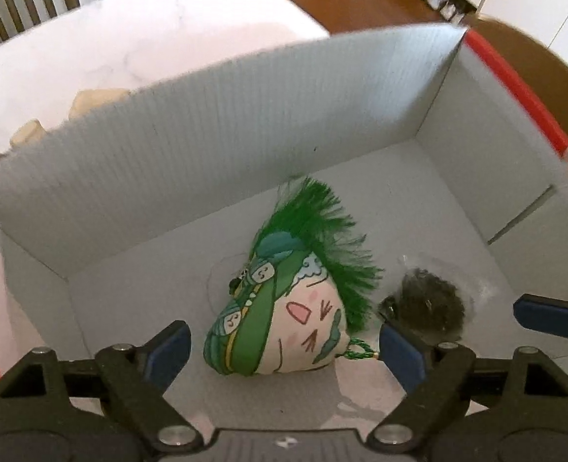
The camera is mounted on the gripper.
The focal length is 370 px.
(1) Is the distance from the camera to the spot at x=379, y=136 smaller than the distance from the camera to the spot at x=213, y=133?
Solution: no
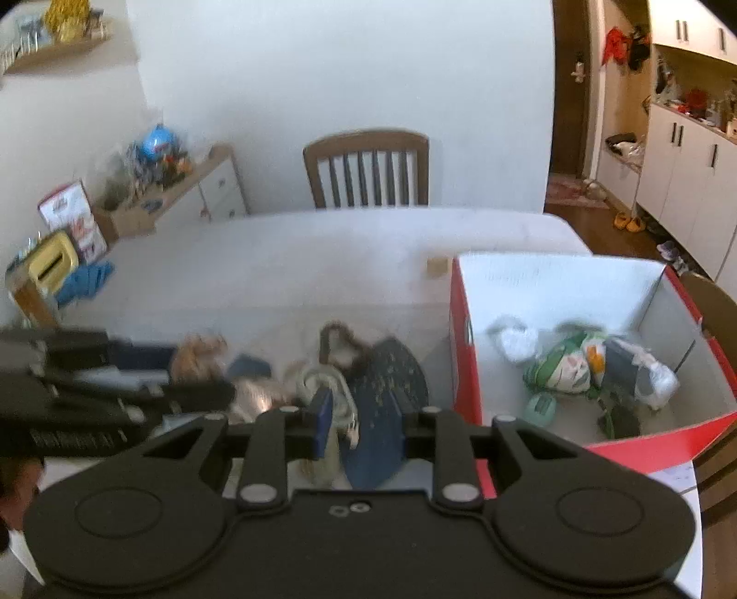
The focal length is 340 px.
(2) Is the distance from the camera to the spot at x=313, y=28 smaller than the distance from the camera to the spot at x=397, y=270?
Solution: no
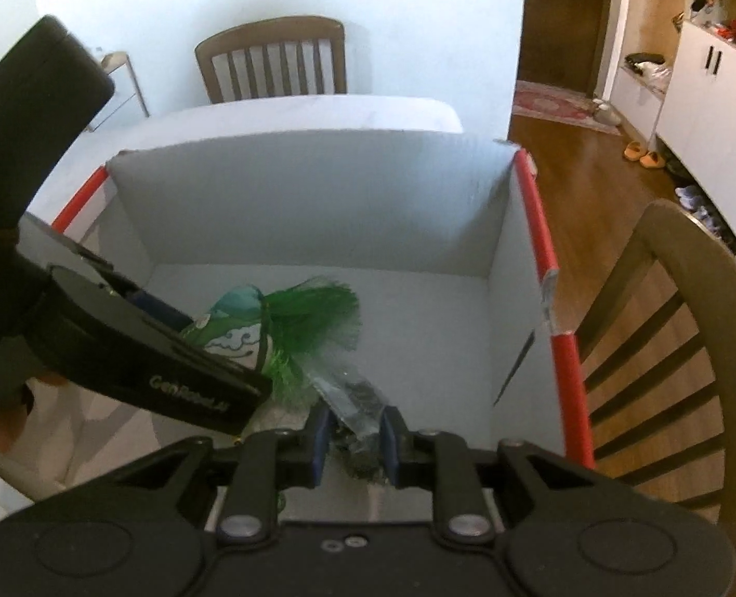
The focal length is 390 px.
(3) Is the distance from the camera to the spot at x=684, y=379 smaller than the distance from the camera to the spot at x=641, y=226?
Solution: no
